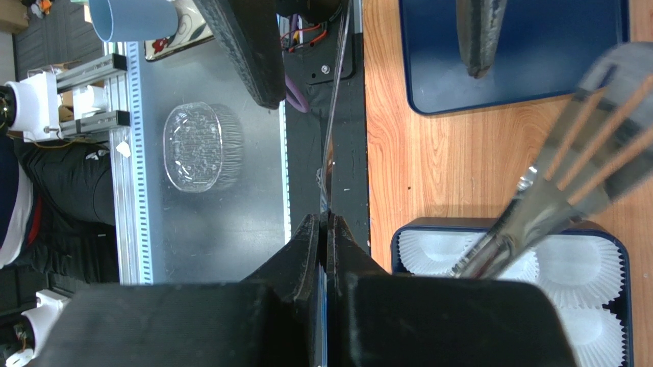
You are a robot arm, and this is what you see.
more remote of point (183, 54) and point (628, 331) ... point (183, 54)
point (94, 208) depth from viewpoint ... 78.2 centimetres
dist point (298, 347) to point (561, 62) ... 35.3 centimetres
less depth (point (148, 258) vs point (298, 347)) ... point (298, 347)
